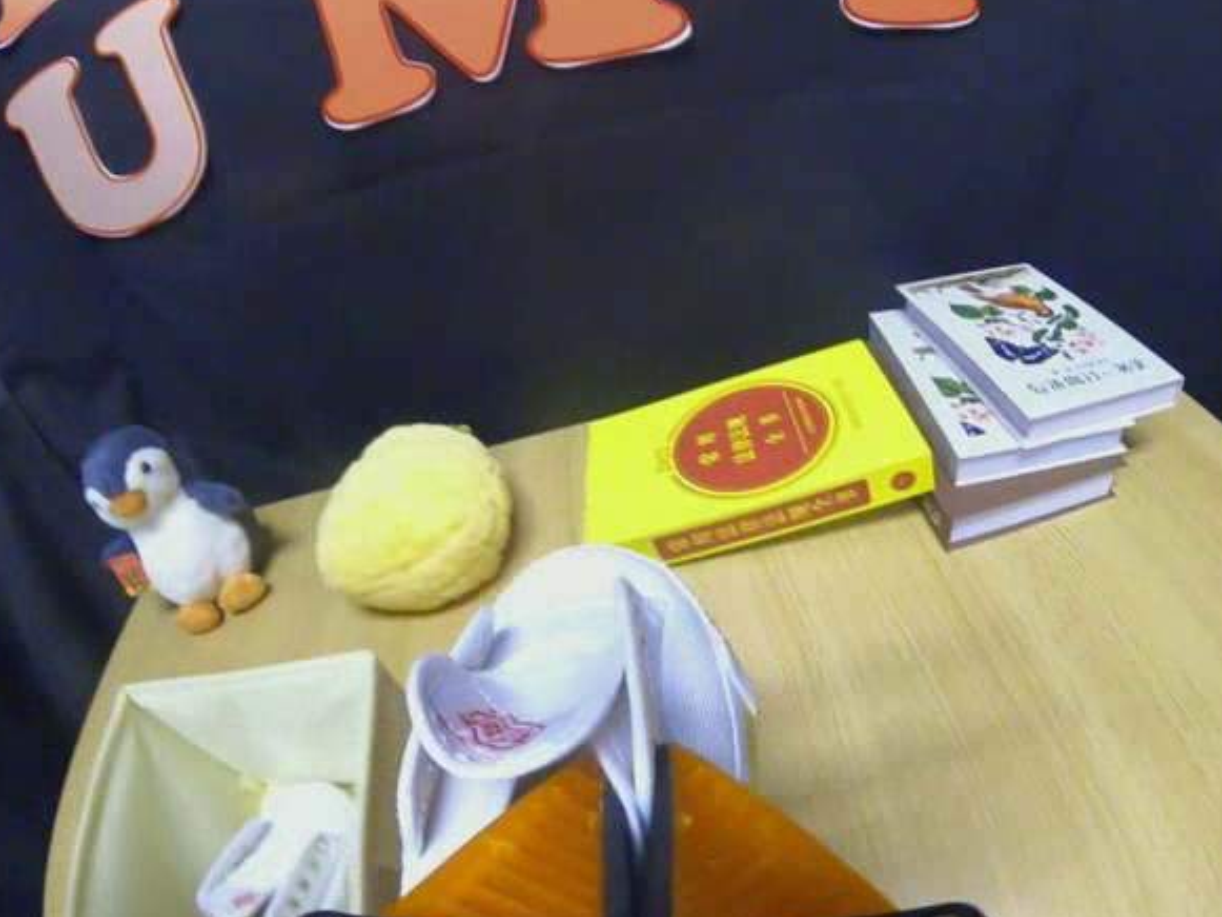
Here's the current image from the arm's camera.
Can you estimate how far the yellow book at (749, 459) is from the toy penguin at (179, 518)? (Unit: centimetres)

About 50.4 cm apart.

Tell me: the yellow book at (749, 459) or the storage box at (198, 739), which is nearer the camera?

The storage box is closer.

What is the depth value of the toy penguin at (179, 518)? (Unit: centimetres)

About 52.9 cm from the camera.

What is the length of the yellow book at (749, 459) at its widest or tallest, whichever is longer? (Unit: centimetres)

25.6 cm or so.

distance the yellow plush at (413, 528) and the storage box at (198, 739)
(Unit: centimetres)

Straight line: 22.8 cm.

